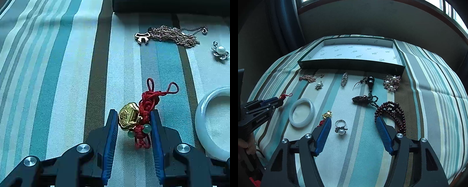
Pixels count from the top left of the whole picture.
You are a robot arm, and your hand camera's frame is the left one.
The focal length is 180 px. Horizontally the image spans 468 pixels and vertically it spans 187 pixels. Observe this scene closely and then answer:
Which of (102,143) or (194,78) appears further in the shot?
(194,78)

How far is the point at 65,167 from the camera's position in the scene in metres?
0.067

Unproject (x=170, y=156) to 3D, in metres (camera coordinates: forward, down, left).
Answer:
(0.075, 0.030, -0.025)

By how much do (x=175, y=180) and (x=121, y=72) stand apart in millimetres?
119

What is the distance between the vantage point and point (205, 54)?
16.6 centimetres

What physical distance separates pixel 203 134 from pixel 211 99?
0.037 meters

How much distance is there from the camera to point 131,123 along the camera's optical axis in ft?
0.384

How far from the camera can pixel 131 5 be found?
7.64 inches

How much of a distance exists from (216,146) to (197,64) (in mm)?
85

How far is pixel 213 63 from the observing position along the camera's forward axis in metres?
0.160

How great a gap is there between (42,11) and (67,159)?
0.235m

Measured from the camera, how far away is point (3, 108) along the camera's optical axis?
16.1 centimetres

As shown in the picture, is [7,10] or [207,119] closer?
[207,119]

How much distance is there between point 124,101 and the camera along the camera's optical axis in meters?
0.153

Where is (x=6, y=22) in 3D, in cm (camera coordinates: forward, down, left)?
(23.0, -10.7, 18.1)

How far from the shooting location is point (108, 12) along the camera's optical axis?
0.209m

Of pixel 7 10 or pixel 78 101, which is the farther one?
pixel 7 10

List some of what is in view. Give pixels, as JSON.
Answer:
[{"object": "bangle", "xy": [228, 121]}]
